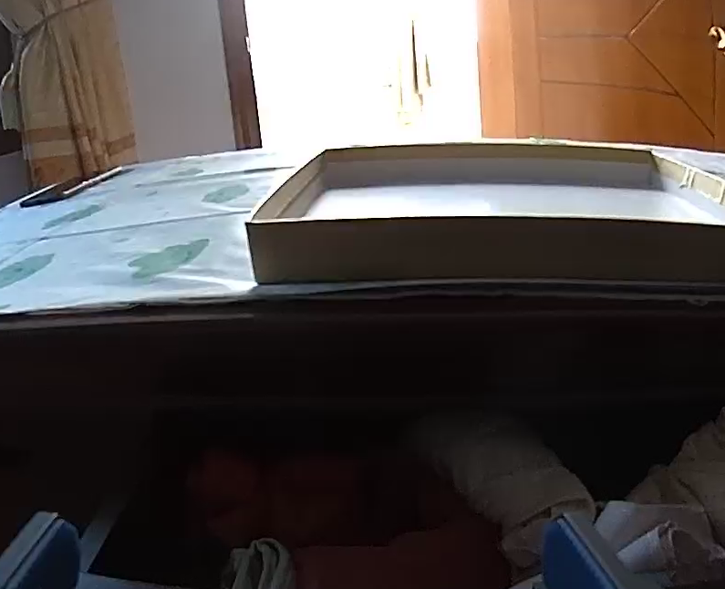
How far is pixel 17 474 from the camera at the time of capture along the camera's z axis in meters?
0.323

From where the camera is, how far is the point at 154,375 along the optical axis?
0.785ft

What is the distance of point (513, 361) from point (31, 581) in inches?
7.60

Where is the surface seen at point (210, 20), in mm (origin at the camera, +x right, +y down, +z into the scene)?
(-315, -609, 1088)

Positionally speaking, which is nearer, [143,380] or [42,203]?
[143,380]

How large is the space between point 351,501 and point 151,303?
0.424 feet

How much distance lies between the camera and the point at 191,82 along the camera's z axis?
1119 mm

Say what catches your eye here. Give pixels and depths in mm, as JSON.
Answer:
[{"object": "pale roll", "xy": [507, 475], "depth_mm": 217}, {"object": "patterned cloth", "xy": [106, 256], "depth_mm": 314}, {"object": "shallow box lid", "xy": [534, 229], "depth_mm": 217}]

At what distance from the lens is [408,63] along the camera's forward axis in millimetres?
2633

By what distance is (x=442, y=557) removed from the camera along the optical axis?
21.0cm

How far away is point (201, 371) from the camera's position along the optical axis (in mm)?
237

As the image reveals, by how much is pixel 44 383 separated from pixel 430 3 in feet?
9.318

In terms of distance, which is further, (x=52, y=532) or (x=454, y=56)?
(x=454, y=56)

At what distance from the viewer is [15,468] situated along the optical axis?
32.0cm

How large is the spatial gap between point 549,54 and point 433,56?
1.588 m

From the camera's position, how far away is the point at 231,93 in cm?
116.3

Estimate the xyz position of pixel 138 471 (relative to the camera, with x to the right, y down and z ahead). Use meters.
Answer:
(-0.101, 0.079, 0.228)

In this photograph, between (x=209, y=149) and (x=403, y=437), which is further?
(x=209, y=149)
